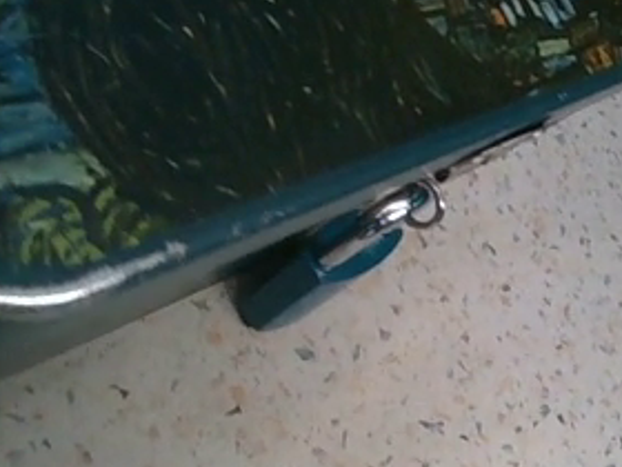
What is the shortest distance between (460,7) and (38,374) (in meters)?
0.09

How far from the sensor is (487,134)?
0.366 ft

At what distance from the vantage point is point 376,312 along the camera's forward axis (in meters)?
0.19

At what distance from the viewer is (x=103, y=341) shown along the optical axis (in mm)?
153

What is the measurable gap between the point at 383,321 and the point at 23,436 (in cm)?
7.8

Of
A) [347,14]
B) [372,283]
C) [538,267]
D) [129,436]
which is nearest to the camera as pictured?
[347,14]

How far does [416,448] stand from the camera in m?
0.18

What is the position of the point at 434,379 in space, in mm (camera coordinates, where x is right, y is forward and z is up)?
(28, 190, -32)

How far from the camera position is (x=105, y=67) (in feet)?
0.28

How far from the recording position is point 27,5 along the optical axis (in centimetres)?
8.2

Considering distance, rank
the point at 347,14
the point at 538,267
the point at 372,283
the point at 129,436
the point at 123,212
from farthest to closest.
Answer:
the point at 538,267 > the point at 372,283 > the point at 129,436 > the point at 347,14 > the point at 123,212

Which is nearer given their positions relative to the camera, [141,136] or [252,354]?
[141,136]

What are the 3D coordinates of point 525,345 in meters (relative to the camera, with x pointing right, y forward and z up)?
(0.053, 0.210, -0.028)

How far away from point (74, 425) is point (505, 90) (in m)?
0.09

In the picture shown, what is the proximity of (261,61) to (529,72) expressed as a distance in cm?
4.4

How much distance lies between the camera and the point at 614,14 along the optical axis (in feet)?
0.45

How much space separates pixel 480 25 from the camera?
0.384 ft

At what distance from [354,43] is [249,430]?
8.5 centimetres

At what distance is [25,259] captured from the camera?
0.242ft

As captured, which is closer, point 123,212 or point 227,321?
point 123,212

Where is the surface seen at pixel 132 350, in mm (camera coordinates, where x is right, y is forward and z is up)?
(-31, 155, -21)

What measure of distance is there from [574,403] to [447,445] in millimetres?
46
